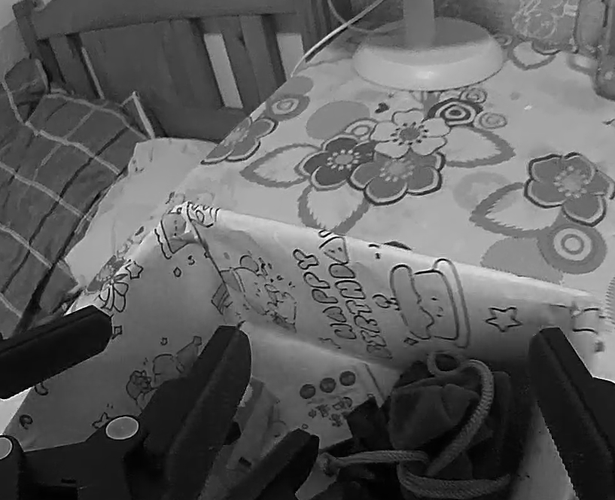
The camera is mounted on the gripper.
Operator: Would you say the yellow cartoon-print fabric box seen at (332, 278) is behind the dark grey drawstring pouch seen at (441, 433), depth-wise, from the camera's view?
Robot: yes
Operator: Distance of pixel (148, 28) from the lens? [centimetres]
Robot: 77.4
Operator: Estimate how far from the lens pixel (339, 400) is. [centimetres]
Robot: 22.2
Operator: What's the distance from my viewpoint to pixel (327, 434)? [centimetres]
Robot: 21.0
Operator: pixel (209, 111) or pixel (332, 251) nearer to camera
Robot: pixel (332, 251)
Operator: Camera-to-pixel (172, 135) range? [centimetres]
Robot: 96.1
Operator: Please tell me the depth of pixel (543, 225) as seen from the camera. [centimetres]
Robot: 29.1
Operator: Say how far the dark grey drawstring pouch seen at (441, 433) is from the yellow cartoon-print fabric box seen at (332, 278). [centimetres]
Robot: 8.0
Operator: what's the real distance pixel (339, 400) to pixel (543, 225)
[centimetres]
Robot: 18.7
